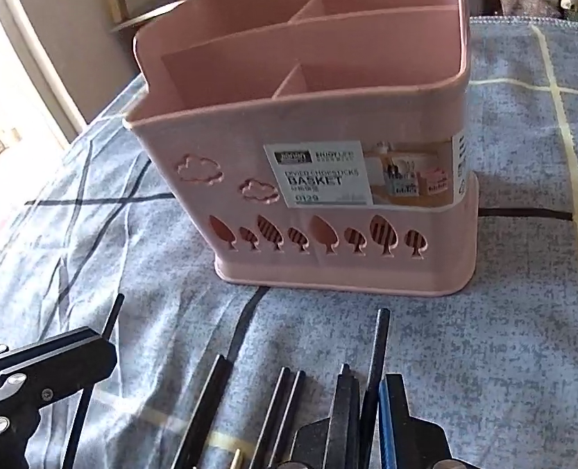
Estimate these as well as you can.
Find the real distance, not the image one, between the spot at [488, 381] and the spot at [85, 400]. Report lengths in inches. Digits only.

9

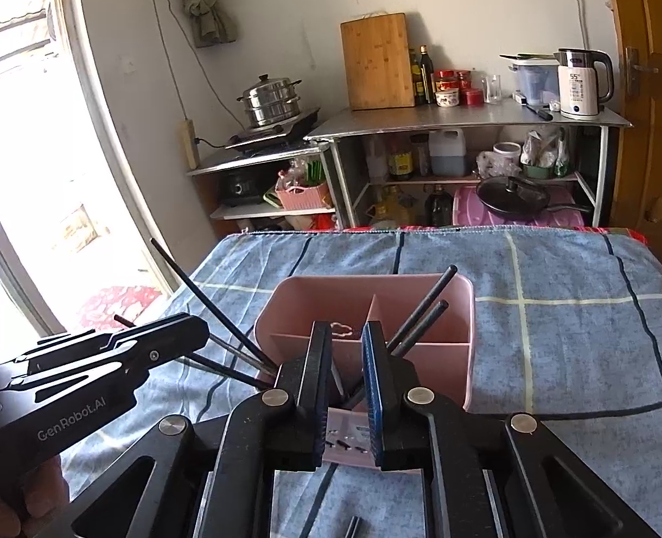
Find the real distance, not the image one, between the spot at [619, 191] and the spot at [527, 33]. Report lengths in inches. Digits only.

30

